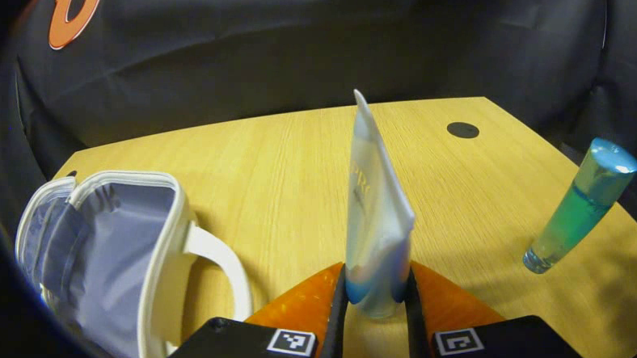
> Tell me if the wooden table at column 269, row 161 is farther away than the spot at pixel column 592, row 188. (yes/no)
Yes.
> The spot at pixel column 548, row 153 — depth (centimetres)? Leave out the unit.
27.5
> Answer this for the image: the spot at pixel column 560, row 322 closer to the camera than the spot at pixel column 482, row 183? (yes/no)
Yes.
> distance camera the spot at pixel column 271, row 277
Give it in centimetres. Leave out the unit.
21.4
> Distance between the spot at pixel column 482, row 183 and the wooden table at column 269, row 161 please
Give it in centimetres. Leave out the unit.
28.0
